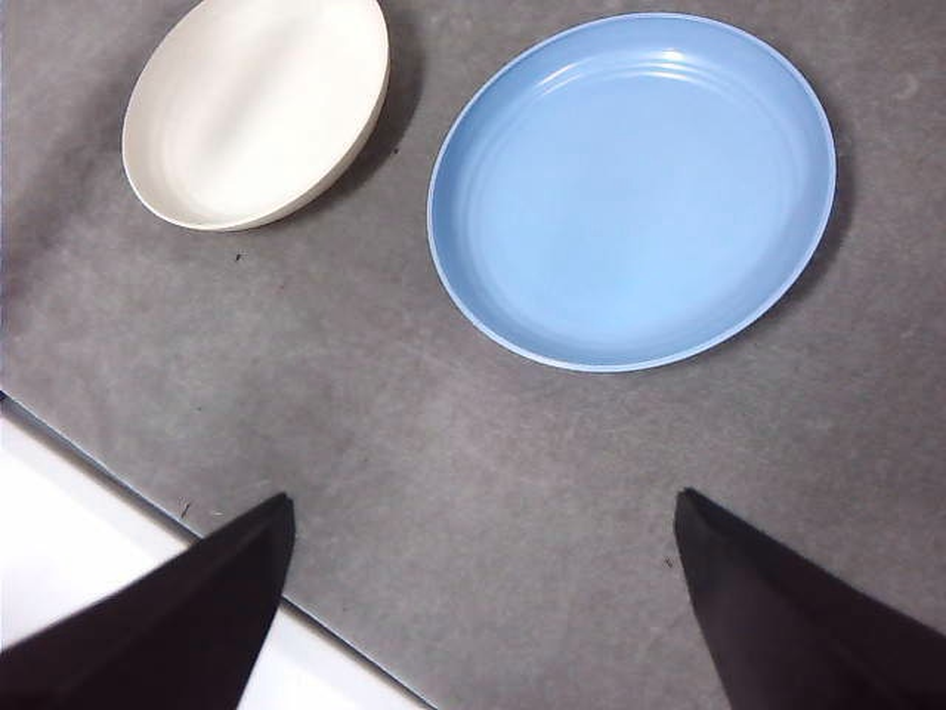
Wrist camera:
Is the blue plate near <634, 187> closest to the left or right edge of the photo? right
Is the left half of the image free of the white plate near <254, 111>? no
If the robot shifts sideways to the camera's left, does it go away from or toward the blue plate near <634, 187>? away from
